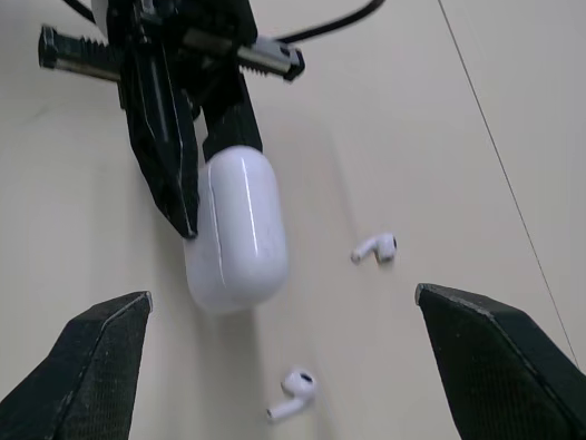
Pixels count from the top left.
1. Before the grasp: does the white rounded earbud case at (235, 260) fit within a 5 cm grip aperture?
yes
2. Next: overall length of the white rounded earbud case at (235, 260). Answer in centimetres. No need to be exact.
6
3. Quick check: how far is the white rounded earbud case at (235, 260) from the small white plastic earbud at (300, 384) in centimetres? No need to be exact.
12
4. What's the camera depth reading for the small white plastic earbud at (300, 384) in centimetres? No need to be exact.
23
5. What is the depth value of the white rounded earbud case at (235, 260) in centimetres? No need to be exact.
14
